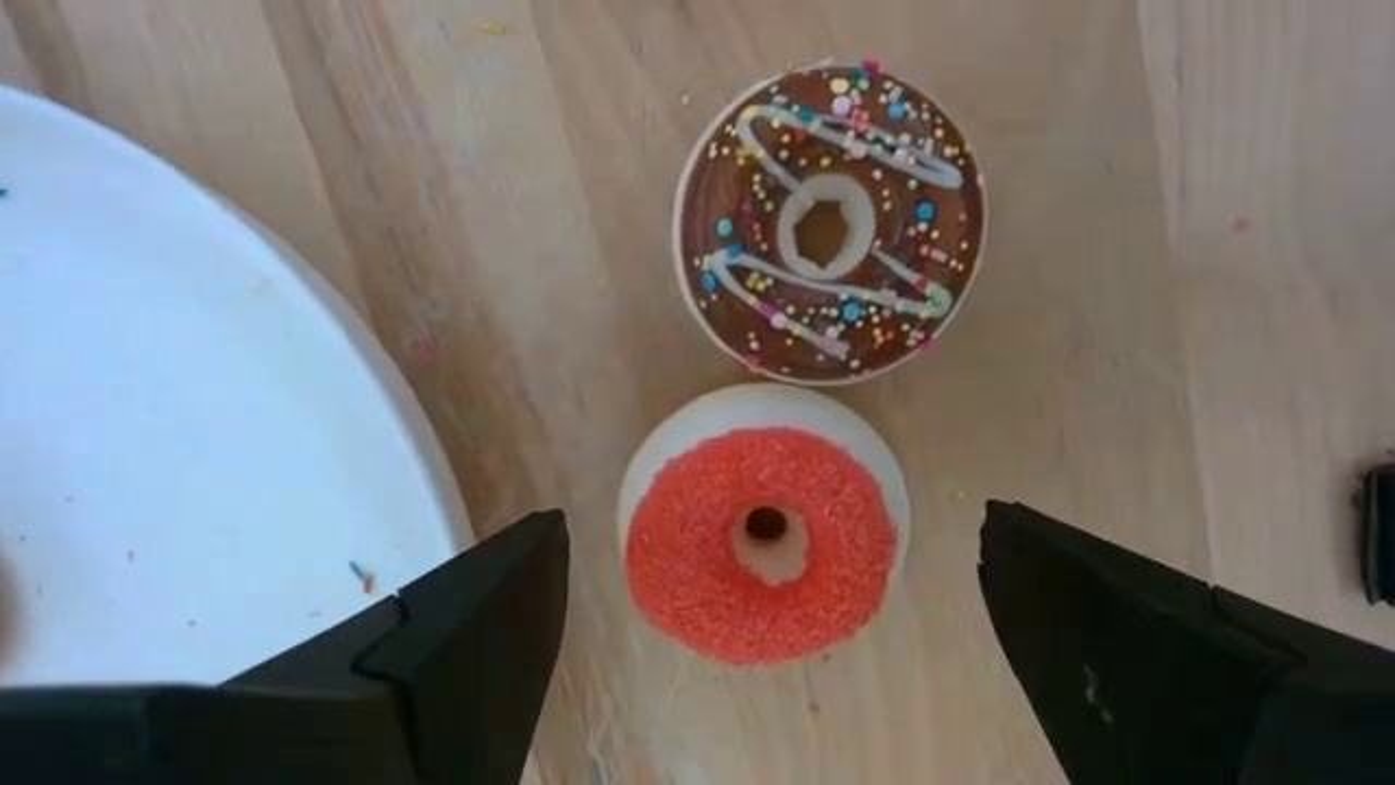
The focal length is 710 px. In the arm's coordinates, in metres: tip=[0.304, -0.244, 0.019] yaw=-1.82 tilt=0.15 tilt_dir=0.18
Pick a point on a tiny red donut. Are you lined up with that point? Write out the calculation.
Tiny red donut: at (748, 622)
Going straight down, the gripper lands at: (768, 515)
Gap right in the image ≈ -0.003 m
Gap up in the image ≈ -0.018 m
Image right, in the arm's axes = (cos(yaw), sin(yaw)) = (cos(-1.82), sin(-1.82)) = (-0.247, -0.969)
Image up, in the arm's axes = (-sin(yaw), cos(yaw)) = (0.969, -0.247)
Move = gap right × image right + gap up × image up = -0.003 × (-0.247, -0.969) + (-0.018) × (0.969, -0.247) = (-0.017, 0.007) m
New position = tip + move = (0.304, -0.244) + (-0.017, 0.007) = (0.287, -0.237) m
Distance to move = √((-0.017)² + 0.007²) = 0.018 m
Lined up (within 0.02 m)? 0.018 < 0.02, so yes
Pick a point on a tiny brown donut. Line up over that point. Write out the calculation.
Tiny brown donut: at (831, 214)
Going straight down, the gripper lands at: (768, 515)
Gap right in the image ≈ 0.010 m
Gap up in the image ≈ 0.047 m
Image right, in the arm's axes = (cos(yaw), sin(yaw)) = (cos(-1.82), sin(-1.82)) = (-0.247, -0.969)
Image up, in the arm's axes = (-sin(yaw), cos(yaw)) = (0.969, -0.247)
Move = gap right × image right + gap up × image up = 0.010 × (-0.247, -0.969) + 0.047 × (0.969, -0.247) = (0.043, -0.021) m
New position = tip + move = (0.304, -0.244) + (0.043, -0.021) = (0.347, -0.265) m
Distance to move = √(0.043² + (-0.021)²) = 0.048 m
Lined up to begin with (within 0.02 m)? 0.048 ≥ 0.02, so no
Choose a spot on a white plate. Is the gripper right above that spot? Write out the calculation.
White plate: at (225, 465)
Going straight down, the gripper lands at: (768, 515)
Gap right in the image ≈ -0.106 m
Gap up in the image ≈ 0.000 m
Image right, in the arm's axes = (cos(yaw), sin(yaw)) = (cos(-1.82), sin(-1.82)) = (-0.247, -0.969)
Image up, in the arm's axes = (-sin(yaw), cos(yaw)) = (0.969, -0.247)
Move = gap right × image right + gap up × image up = -0.106 × (-0.247, -0.969) + 0.000 × (0.969, -0.247) = (0.026, 0.103) m
New position = tip + move = (0.304, -0.244) + (0.026, 0.103) = (0.330, -0.141) m
Distance to move = √(0.026² + 0.103²) = 0.106 m
Lined up (within 0.02 m)? 0.106 ≥ 0.02, so no
